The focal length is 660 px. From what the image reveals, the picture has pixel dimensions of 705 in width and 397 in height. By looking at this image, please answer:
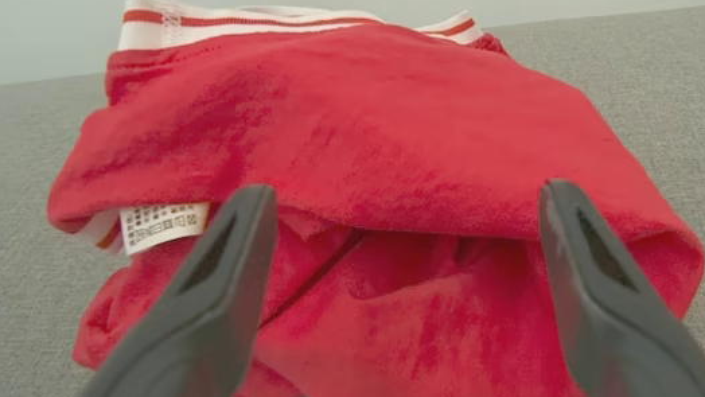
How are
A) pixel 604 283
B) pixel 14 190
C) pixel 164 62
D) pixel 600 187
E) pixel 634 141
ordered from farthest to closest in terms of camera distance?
pixel 14 190
pixel 634 141
pixel 164 62
pixel 600 187
pixel 604 283

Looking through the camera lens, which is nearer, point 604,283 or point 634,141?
point 604,283

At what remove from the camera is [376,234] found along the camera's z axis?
7.61 inches

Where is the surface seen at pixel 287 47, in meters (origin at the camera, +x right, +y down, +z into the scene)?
(-0.019, -0.045, 0.194)

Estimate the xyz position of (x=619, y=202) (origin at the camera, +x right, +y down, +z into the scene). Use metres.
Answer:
(0.071, 0.001, 0.167)

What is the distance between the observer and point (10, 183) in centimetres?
37.5

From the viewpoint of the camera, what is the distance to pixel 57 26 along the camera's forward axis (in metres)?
0.722

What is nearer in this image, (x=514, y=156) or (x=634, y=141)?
(x=514, y=156)

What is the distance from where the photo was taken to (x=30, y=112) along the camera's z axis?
1.528 ft

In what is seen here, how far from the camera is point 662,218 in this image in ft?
0.540

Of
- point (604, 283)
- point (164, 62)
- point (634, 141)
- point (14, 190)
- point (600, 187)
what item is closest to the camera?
point (604, 283)

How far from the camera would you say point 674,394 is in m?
0.068

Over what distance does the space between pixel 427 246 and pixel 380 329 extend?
0.030 meters

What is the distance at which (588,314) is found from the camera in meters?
0.082

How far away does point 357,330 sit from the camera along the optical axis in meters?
0.180

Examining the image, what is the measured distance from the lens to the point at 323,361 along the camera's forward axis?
182 mm

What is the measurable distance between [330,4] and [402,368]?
533 mm

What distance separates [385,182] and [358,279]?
3.2 centimetres

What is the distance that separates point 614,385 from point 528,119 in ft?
0.447

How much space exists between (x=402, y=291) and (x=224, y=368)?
101 millimetres

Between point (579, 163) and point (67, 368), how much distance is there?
0.200 meters

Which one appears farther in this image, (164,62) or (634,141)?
(634,141)

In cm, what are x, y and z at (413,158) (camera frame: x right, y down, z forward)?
(1.6, -1.1, 17.2)
